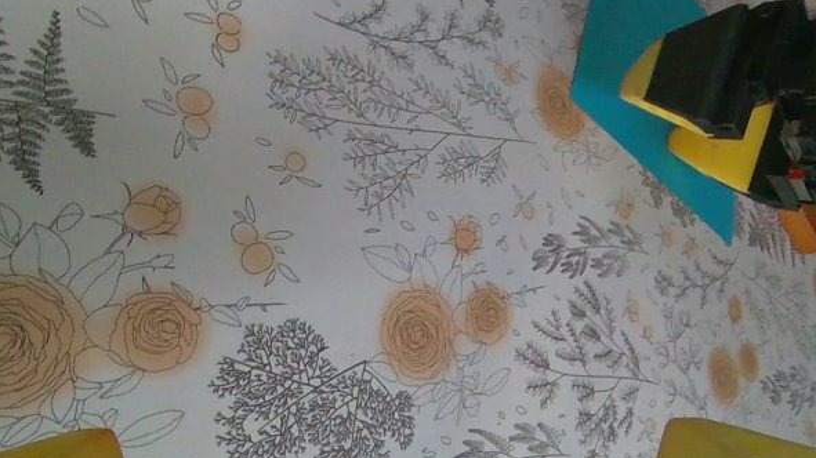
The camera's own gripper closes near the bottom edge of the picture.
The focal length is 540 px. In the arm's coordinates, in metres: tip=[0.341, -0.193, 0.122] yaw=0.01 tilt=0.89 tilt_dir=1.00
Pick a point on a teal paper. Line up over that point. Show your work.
Teal paper: at (639, 2)
Going straight down, the gripper lands at: (211, 425)
Offset right in the picture ≈ 0.289 m
Offset up in the picture ≈ 0.286 m
Picture right, in the arm's axes = (cos(yaw), sin(yaw)) = (cos(0.01), sin(0.01)) = (1.000, 0.010)
Picture up, in the arm's axes = (-sin(yaw), cos(yaw)) = (-0.010, 1.000)
Move = offset right * picture right + offset up * picture up = 0.289 * (1.000, 0.010) + 0.286 * (-0.010, 1.000) = (0.286, 0.289) m
New position = tip + move = (0.341, -0.193) + (0.286, 0.289) = (0.627, 0.096) m
Length of the move = sqrt(0.286^2 + 0.289^2) = 0.407 m
Lined up already (within 0.02 m)? 0.407 >= 0.02, so no
